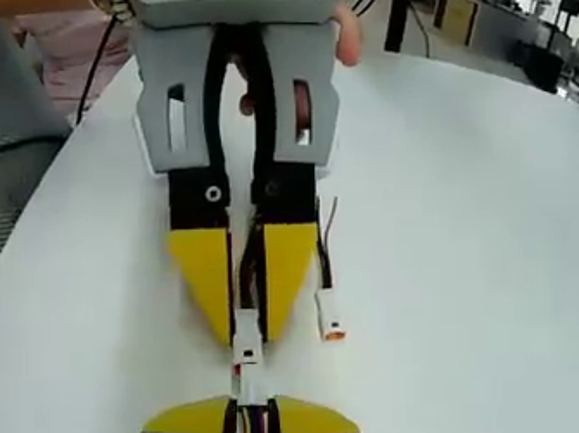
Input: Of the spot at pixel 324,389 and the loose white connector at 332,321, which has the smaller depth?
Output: the spot at pixel 324,389
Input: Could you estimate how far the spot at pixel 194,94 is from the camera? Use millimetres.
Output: 130 millimetres
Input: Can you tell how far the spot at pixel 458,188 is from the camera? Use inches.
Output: 11 inches
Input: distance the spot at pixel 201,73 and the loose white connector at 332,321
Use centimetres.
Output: 13 centimetres
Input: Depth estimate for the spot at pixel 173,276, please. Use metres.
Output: 0.18 metres
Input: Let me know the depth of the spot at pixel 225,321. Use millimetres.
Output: 133 millimetres
